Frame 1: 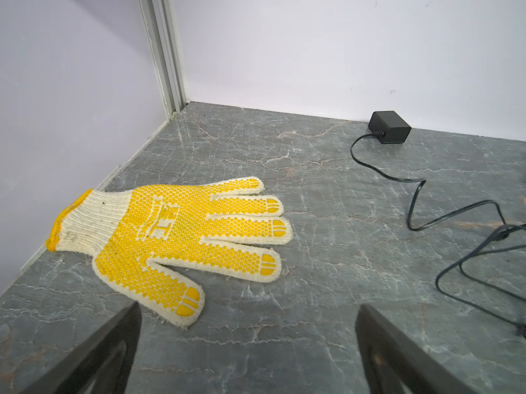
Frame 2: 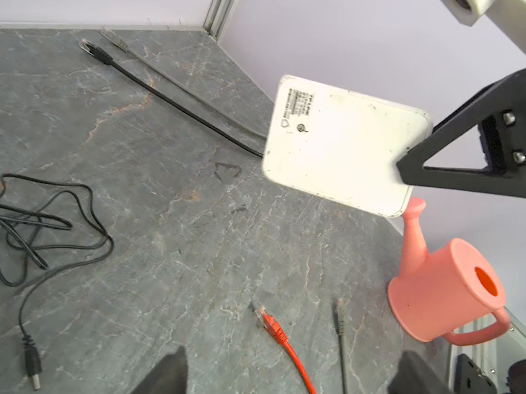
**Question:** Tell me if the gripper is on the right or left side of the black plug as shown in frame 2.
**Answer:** right

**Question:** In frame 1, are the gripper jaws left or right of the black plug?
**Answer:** left

